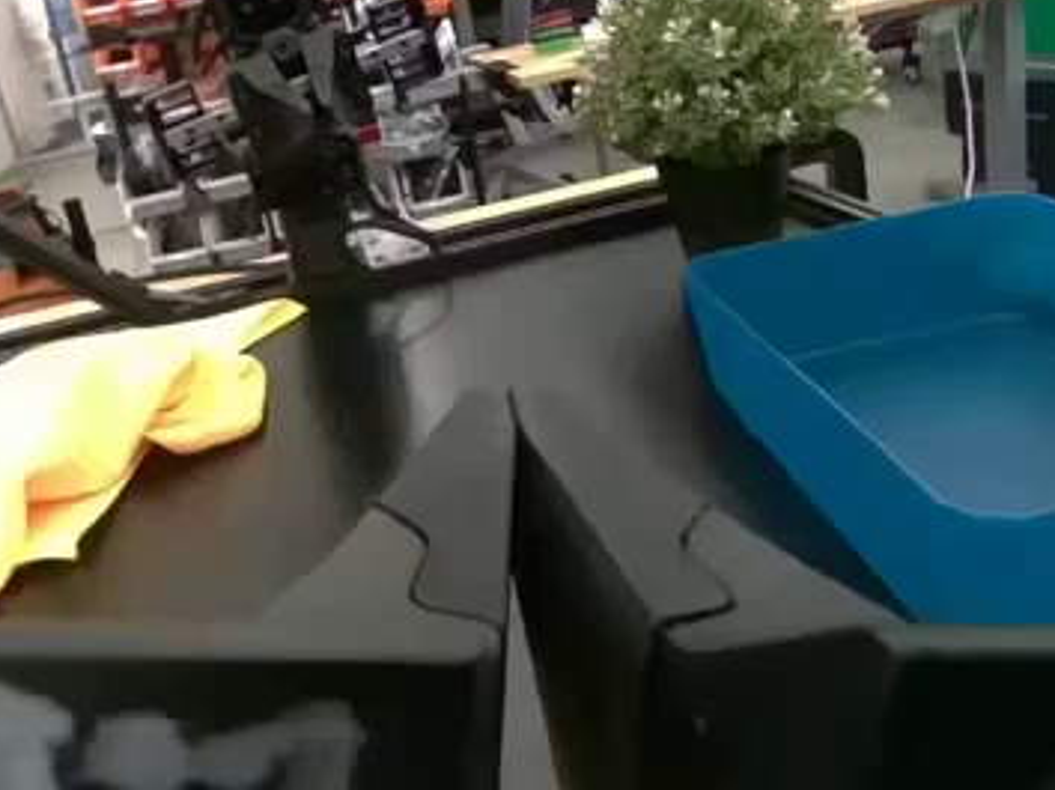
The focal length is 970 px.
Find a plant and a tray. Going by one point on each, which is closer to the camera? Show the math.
Plant: at (728, 58), depth ≈ 55.1 cm
Tray: at (1002, 418), depth ≈ 42.1 cm
Comparison: 42.1 < 55.1
Closer: tray
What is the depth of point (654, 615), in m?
0.059
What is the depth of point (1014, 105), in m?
2.715
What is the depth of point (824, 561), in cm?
35.8
